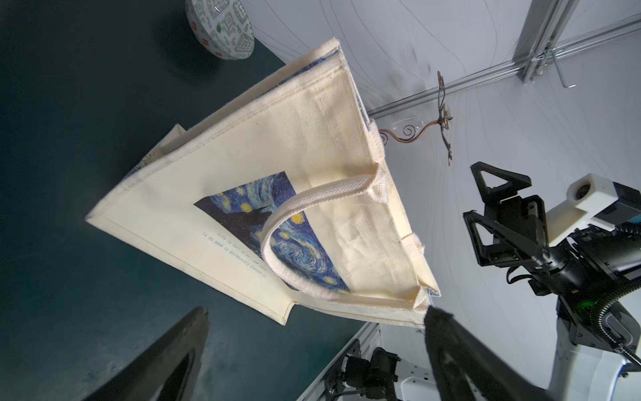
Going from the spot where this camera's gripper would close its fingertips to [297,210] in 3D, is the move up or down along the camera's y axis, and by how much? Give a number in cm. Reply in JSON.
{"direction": "up", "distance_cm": 4.0}

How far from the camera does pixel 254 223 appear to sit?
10.71 inches

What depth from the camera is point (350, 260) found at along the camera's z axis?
26.0cm

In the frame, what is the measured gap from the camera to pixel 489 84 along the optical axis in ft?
2.450

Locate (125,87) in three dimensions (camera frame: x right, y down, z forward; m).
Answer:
(-0.239, -0.128, 0.279)

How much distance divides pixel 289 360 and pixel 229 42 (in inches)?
22.22

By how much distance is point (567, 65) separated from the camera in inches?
25.39

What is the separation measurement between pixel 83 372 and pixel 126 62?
1.070ft

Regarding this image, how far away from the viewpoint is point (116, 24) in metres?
0.280

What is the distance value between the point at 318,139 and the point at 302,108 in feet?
0.086

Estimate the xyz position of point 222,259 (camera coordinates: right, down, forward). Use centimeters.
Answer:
(-14.3, 8.7, 33.6)

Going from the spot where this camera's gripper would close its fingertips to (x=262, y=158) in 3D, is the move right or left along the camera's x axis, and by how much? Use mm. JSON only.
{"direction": "left", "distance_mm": 49}

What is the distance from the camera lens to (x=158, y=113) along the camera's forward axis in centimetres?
30.6

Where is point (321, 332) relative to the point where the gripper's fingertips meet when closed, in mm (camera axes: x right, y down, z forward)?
(10, 261, 457)

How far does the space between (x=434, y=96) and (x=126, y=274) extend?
0.948 metres

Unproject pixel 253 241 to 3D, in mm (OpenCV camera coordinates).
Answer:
(-88, 56, 309)

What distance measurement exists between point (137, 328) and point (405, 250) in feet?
1.027

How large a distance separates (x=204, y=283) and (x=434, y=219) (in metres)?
0.756

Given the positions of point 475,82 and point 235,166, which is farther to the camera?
point 475,82

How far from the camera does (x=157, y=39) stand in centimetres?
31.9

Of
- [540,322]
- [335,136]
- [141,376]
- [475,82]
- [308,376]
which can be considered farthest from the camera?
[475,82]

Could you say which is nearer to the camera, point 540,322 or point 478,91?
point 540,322

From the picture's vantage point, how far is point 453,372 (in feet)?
0.271

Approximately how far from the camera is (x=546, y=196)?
0.650 m

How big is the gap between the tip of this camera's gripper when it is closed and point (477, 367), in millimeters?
56

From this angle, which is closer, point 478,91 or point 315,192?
point 315,192

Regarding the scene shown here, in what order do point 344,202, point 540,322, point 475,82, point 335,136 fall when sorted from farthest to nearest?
1. point 475,82
2. point 540,322
3. point 344,202
4. point 335,136
